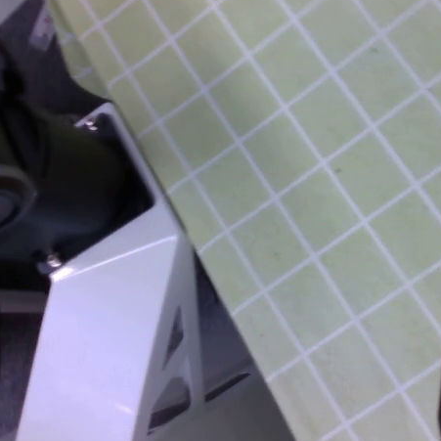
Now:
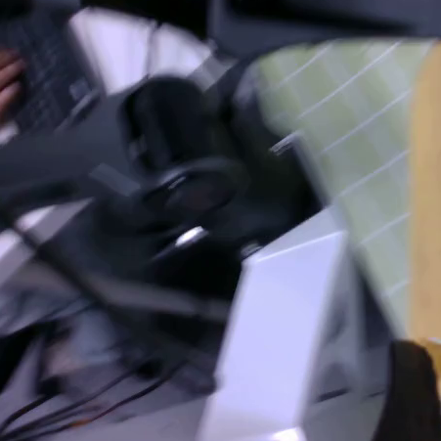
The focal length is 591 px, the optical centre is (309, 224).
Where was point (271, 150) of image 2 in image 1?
[79, 125]
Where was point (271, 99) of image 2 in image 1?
[75, 57]
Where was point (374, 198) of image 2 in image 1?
[222, 188]
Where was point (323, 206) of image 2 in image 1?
[156, 199]
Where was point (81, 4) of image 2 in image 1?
moved
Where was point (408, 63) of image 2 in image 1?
[251, 17]
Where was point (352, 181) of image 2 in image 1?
[192, 166]
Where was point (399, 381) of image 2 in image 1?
on the gripper
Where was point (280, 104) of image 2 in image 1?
[87, 64]
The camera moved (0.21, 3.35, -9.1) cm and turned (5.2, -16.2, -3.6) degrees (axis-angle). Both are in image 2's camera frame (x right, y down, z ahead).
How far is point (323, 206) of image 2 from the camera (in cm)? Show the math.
Match in image 1: (156, 199)
Lens distortion: small
Corrected for the turn = (156, 199) rotated by (-5.2, 16.2, 3.6) degrees = (327, 249)
Parallax in y = 249 - 206 = 43 px
Pixels from centre = 249 - 224 = 25 px
Depth = (focal length * move down - pixels from centre * move ahead) / parallax = (591 * 3.35 - 25 * (-9.1)) / 43 = (1979.85 - (-227.5)) / 43 = 2207.35 / 43 = 51.3 cm
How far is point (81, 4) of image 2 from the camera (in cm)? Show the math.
Match in image 1: it moved, so can't triangulate
Depth ≈ 16.2 cm
